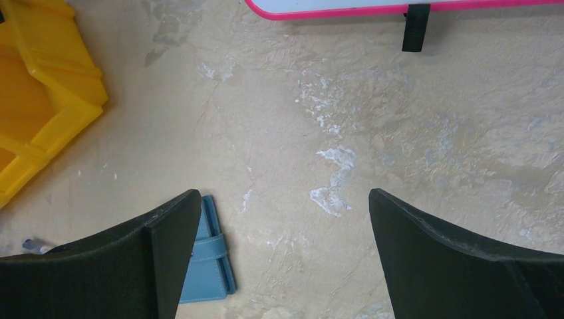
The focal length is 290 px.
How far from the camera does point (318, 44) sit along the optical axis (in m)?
0.241

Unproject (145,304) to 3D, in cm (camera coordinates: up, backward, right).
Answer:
(-4.5, -9.1, -4.5)

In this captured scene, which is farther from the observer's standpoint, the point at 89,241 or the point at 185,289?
the point at 185,289

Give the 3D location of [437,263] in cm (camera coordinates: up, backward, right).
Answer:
(-2.8, -8.1, 4.3)

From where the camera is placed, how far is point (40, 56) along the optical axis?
282 mm

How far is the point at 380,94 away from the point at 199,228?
207mm

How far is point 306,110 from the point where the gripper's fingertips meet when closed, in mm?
120

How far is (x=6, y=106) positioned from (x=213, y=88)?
9.90 inches

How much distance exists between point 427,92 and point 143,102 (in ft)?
0.949

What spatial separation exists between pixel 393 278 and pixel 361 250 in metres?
0.130

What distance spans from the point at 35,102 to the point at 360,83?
0.391m

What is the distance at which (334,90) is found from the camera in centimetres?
24.0

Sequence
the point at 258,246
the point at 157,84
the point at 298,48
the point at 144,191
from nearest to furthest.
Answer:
1. the point at 298,48
2. the point at 258,246
3. the point at 157,84
4. the point at 144,191

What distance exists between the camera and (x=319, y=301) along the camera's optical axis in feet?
0.856

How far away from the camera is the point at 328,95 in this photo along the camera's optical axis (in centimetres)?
24.2

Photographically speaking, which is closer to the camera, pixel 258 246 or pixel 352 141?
pixel 352 141

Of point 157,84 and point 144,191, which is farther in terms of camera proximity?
point 144,191

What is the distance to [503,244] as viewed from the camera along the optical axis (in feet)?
0.255

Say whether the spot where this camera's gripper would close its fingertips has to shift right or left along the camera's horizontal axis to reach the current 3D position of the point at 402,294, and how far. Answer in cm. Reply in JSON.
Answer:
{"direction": "right", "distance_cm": 4.5}

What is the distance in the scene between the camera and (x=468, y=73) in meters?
0.201

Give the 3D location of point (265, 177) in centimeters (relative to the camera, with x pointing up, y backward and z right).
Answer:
(-1.2, -27.2, -2.1)

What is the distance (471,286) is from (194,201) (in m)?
0.113

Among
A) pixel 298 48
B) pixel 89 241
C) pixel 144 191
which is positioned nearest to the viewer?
pixel 89 241

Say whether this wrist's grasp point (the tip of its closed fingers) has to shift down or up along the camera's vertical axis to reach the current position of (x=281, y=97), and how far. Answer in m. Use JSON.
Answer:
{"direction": "up", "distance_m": 0.075}

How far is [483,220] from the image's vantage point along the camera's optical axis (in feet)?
0.674

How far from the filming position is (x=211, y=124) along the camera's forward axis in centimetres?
29.1

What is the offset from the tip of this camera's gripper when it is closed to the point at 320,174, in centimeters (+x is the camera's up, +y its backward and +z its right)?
(0.7, -10.1, 3.1)
